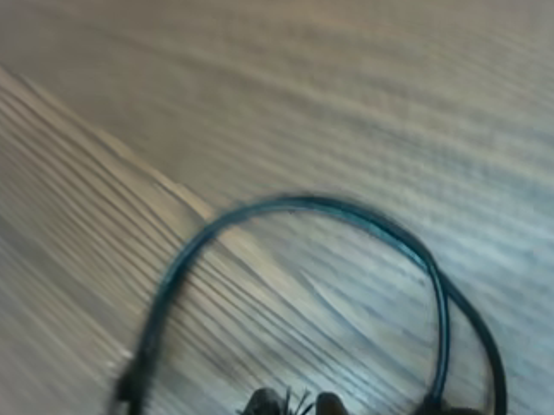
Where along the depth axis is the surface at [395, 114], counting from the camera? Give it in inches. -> The surface at [395, 114] sits about 10.5 inches away.
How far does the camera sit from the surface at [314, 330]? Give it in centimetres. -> The depth is 25.6 centimetres.
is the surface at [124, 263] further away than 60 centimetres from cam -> no
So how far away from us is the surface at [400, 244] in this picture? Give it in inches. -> Around 10.0 inches.
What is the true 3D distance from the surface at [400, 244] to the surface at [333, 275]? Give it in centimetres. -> Just about 3.4 centimetres.
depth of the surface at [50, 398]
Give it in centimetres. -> Depth: 29.1 centimetres.
